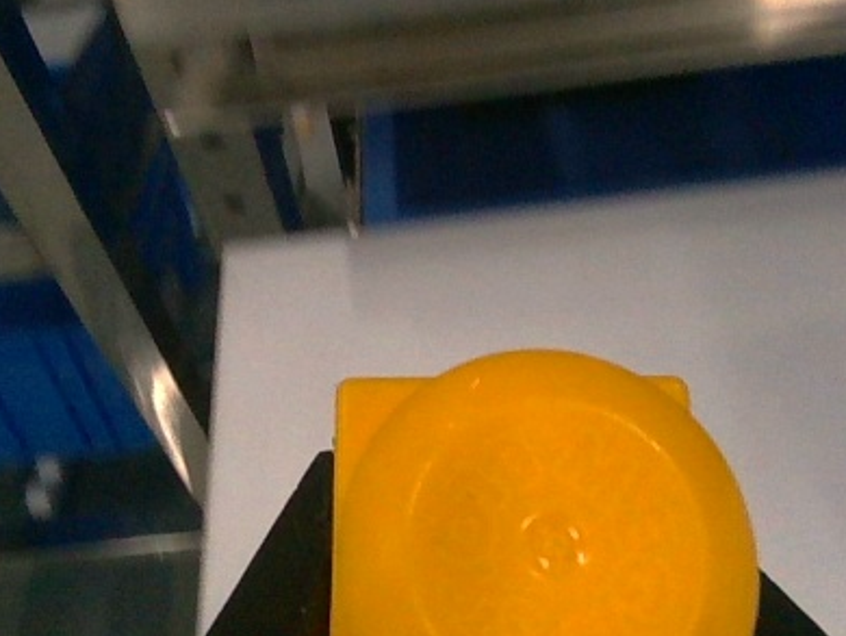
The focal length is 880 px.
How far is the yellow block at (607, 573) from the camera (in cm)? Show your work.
Actual size ~ 3.1 cm
Edge pixels: (332, 573), (758, 573)
Size in pixels = 758 - 332 = 426 px
Distance from the camera = focal length * actual size / size in pixels = 880 * 3.1 / 426 = 6.4 cm
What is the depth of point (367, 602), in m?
0.06
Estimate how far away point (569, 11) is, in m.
0.28
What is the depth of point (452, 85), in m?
0.28
